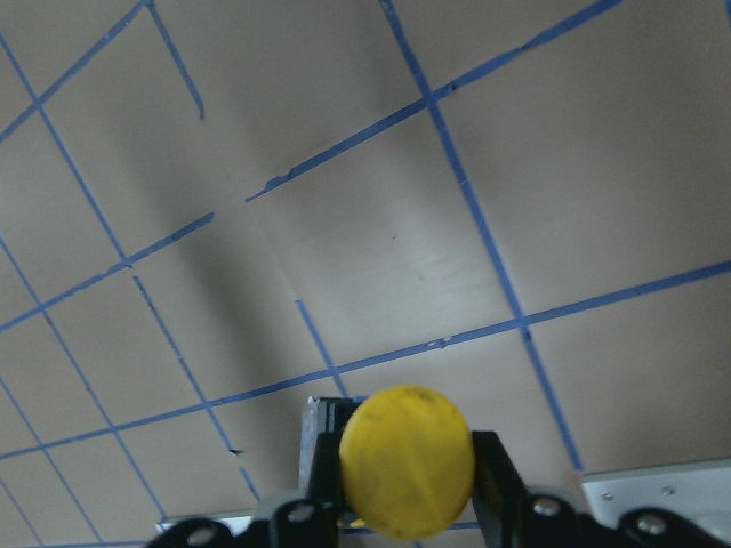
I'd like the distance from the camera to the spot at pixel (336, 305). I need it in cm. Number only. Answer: 63.0
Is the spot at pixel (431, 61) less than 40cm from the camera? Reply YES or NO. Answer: NO.
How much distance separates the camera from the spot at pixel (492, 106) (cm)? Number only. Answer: 48.4
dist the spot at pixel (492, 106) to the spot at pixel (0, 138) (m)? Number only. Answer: 0.702
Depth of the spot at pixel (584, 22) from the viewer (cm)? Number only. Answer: 43.3
